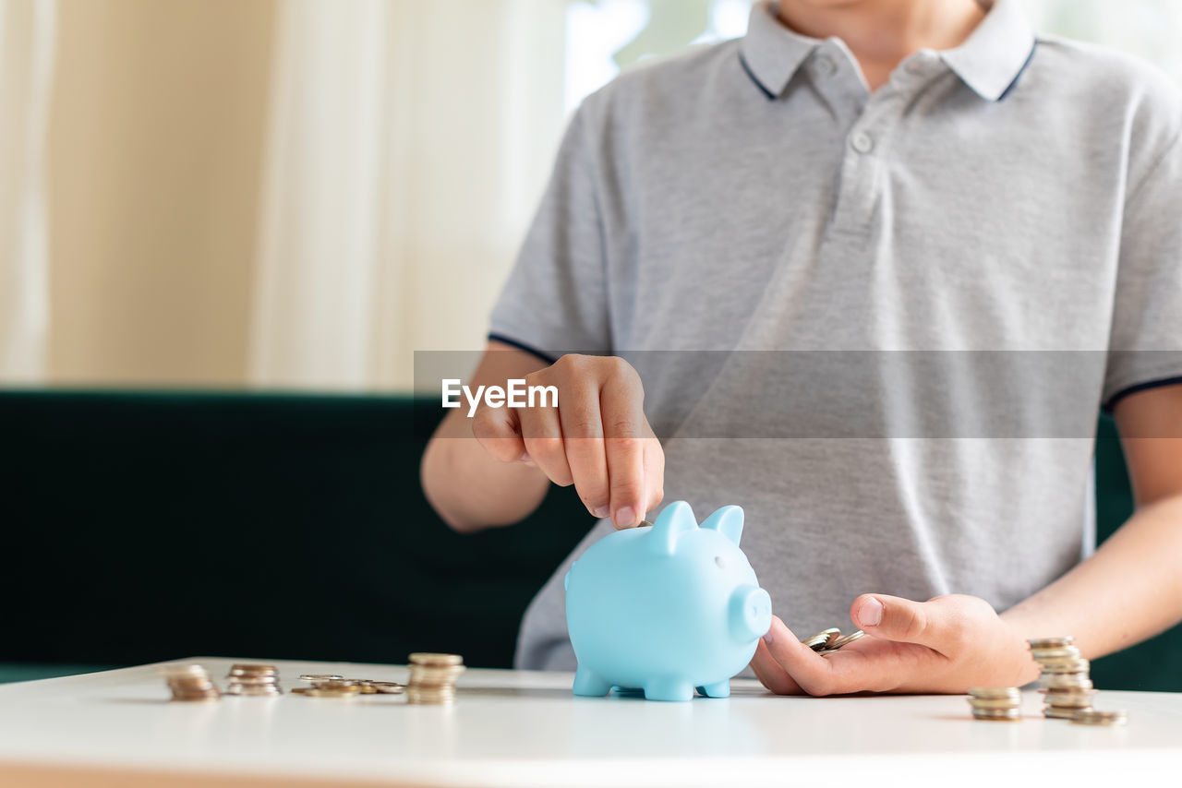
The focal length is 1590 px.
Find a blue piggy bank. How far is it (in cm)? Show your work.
Pixel: (667, 607)
Endpoints: (574, 674), (745, 560)
Span in pixels = √((745 − 574)² + (674 − 560)²) = 206 px
True span ≈ 9.3 cm
Depth = focal length × true span / span in pixels = 1590 × 9.3 / 206 = 71.8 cm
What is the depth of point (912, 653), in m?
0.78
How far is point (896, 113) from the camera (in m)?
1.00
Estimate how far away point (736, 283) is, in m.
1.02
